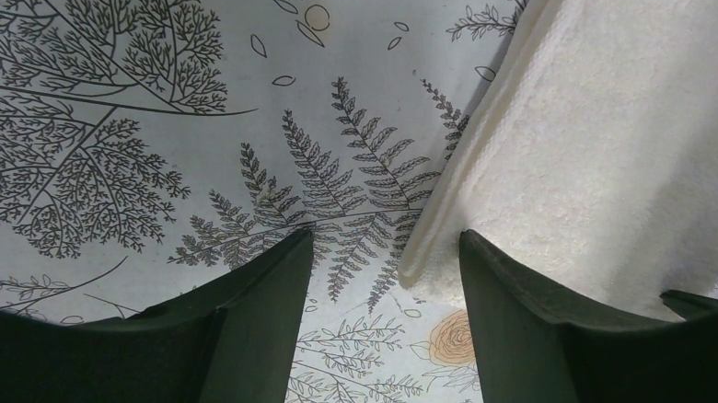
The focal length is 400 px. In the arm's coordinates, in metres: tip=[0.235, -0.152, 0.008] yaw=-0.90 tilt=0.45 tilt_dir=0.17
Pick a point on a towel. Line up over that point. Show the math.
Towel: at (610, 174)
Where the gripper would land: (381, 227)
Gap right in the image ≈ 0.090 m
Gap up in the image ≈ 0.020 m
Image right, in the arm's axes = (cos(yaw), sin(yaw)) = (cos(-0.90), sin(-0.90)) = (0.622, -0.783)
Image up, in the arm's axes = (-sin(yaw), cos(yaw)) = (0.783, 0.622)
Move = gap right · image right + gap up · image up = 0.090 · (0.622, -0.783) + 0.020 · (0.783, 0.622) = (0.072, -0.058) m
New position = tip + move = (0.235, -0.152) + (0.072, -0.058) = (0.307, -0.210) m
Length of the move = √(0.072² + (-0.058)²) = 0.092 m
Lined up before the move (within 0.02 m)? 0.092 ≥ 0.02, so no
